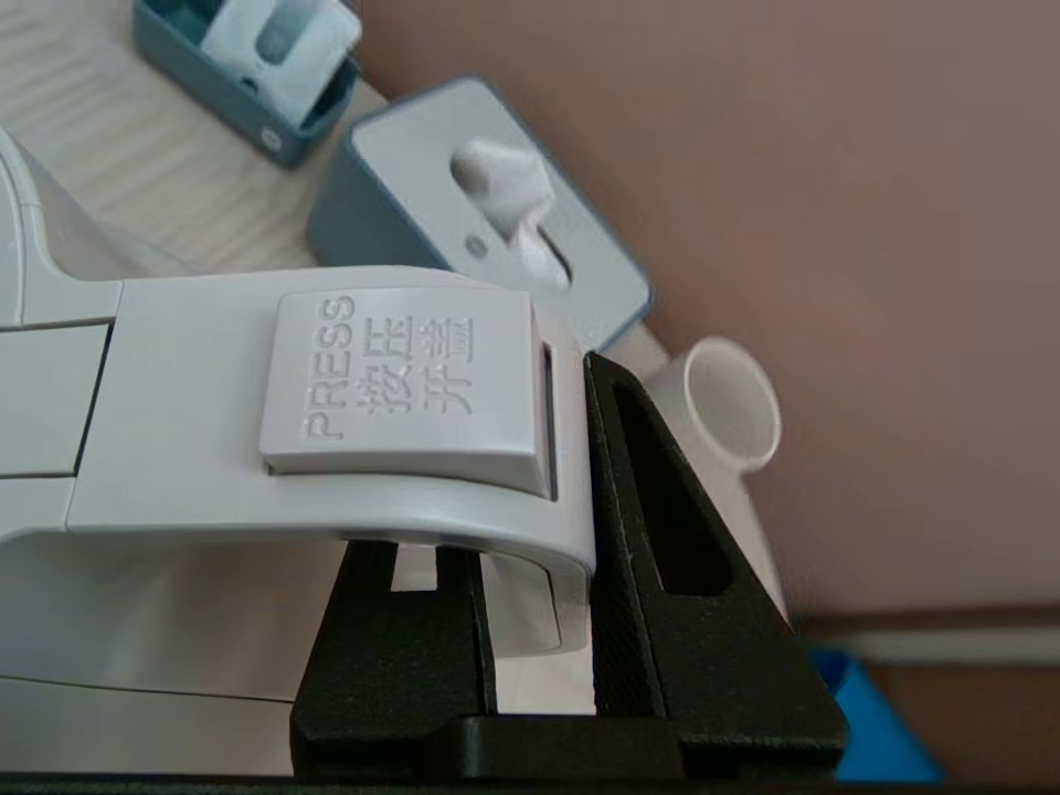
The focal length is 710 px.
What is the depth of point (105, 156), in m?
0.38
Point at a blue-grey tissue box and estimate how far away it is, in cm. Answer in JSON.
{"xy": [394, 216], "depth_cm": 34.6}
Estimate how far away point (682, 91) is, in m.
0.42
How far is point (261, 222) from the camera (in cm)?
40.8
